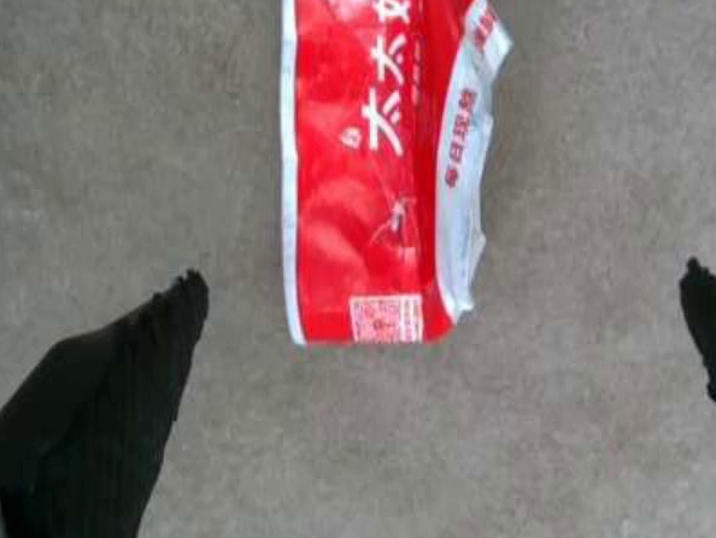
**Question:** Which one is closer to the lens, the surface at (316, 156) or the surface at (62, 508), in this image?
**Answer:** surface at (62, 508)

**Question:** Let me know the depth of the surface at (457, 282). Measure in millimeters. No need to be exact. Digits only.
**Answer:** 260

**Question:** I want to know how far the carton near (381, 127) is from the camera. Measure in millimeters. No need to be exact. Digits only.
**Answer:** 280

